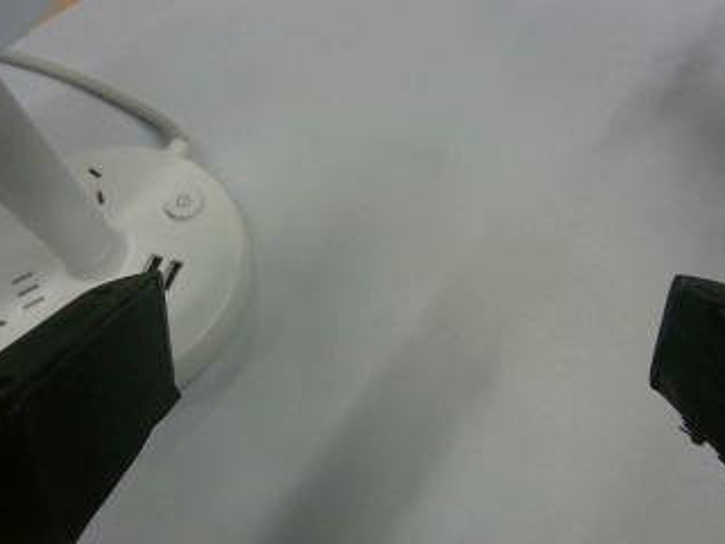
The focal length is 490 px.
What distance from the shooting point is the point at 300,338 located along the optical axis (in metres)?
0.213

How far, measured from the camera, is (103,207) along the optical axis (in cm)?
20.4

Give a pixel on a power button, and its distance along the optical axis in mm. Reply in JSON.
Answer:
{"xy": [186, 205], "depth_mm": 206}

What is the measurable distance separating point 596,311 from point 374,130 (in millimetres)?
147

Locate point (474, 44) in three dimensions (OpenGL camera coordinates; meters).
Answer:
(0.071, 0.144, -0.309)

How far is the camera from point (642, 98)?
294 millimetres

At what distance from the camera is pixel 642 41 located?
0.319 meters

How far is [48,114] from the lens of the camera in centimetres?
26.6

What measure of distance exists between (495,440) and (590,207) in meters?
0.133

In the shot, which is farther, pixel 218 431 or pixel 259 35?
pixel 259 35

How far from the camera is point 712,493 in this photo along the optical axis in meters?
0.191

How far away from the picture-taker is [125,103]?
0.880ft

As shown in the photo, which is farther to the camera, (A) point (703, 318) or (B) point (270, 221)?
(B) point (270, 221)

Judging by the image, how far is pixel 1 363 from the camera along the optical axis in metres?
0.062

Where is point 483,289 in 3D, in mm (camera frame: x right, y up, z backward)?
(56, -8, -228)

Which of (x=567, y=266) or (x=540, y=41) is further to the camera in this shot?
(x=540, y=41)

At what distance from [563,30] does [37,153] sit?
1.028ft
